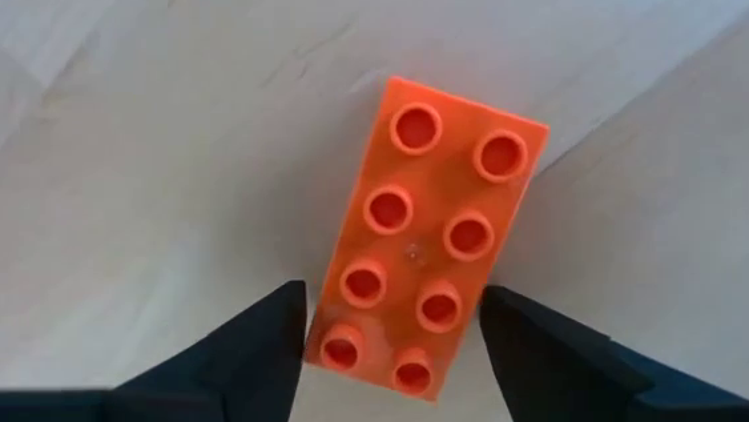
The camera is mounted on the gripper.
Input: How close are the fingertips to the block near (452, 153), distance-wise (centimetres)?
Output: The gap is 4.7cm.
